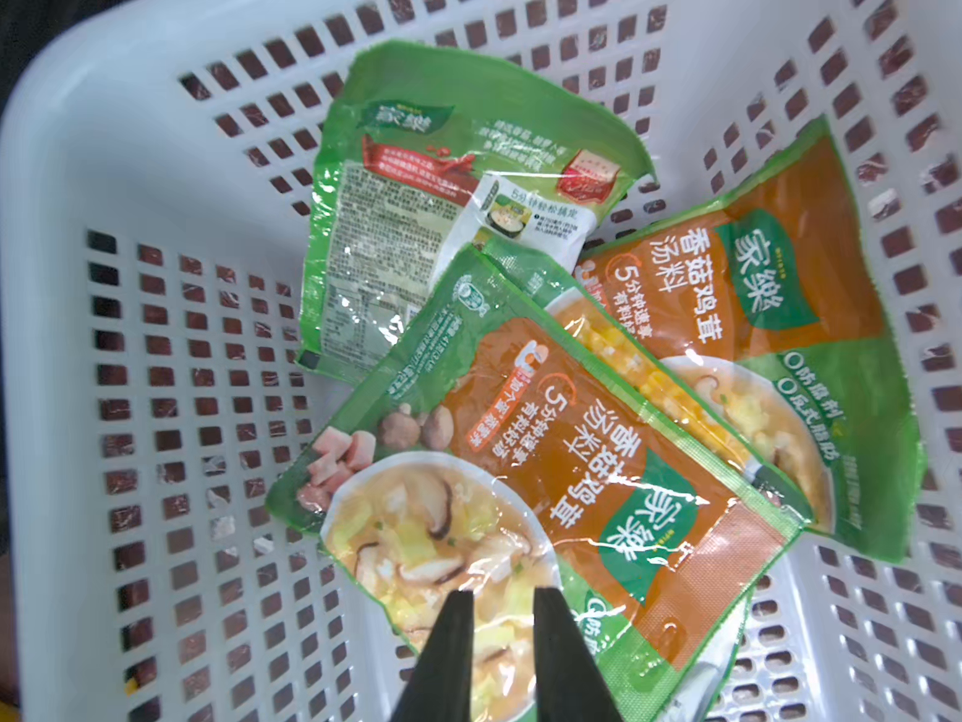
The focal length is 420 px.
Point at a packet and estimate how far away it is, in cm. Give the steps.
Location: (496, 472)
Edge pixels: (355, 391), (688, 669)
Size in pixels = √((688 - 355)² + (669 - 391)²) = 434 px
Actual size ≈ 15.4 cm
Depth = focal length · actual size / size in pixels = 420 · 15.4 / 434 = 14.9 cm
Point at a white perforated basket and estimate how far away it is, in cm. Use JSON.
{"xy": [154, 158], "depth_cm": 14.6}
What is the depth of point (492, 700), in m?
0.147
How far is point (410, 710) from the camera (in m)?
0.061
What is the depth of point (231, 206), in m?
0.173
